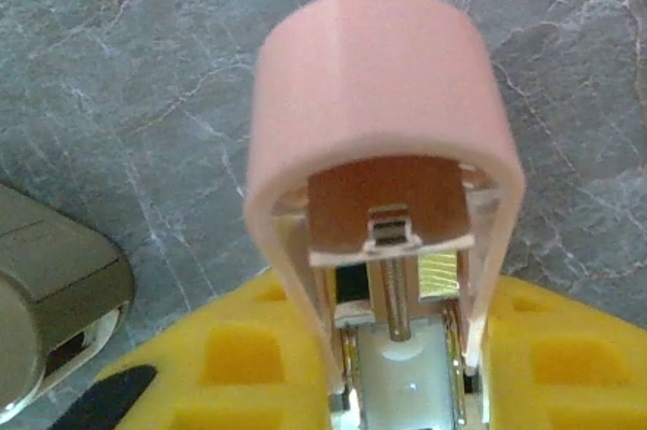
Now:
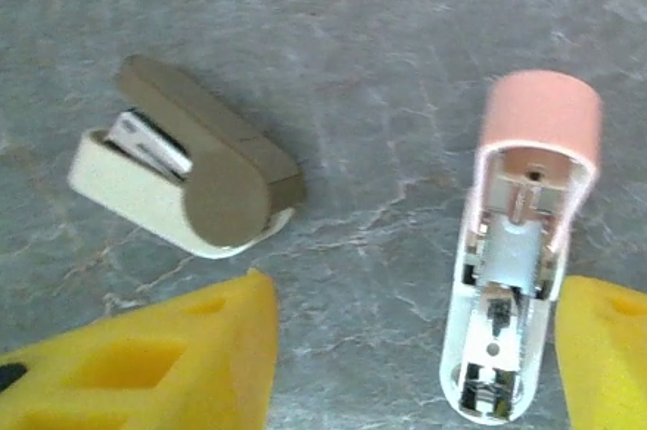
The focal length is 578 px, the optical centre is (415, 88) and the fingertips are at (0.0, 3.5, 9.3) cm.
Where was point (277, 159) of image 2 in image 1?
[69, 251]
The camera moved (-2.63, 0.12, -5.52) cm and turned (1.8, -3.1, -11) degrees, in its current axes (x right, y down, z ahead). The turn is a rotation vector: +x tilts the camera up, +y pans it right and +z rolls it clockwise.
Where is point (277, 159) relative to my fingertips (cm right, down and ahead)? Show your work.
In image 1: (69, 251)
Lens distortion: small
Without the rotation = (69, 251) rotated by (-1.8, 3.1, 11) degrees = (82, 200)
Disparity in x = 82 − 277 = -195 px
Pixels from centre = 82 − 415 = -333 px
Depth = (focal length × move right − pixels from centre × move ahead) ÷ disparity = (578 × (-2.63) − (-333) × (-5.52)) ÷ (-195) = (-1520.14 − 1838.16) ÷ (-195) = -3358.3 ÷ (-195) = 17.2 cm
Right of the camera = (x − centre x) × depth ÷ focal length = (277 − 415) × 17.2 ÷ 578 = -4.1 cm
Down from the camera = (y − centre y) × depth ÷ focal length = (159 − 88) × 17.2 ÷ 578 = 2.1 cm
Offset = (right, down, depth) − fingertips = (-4.1, 2.1, 17.2) − (0.0, 3.5, 9.3) = (-4.1, -1.4, 7.9) cm
Would closing now pinch that exact spot? no
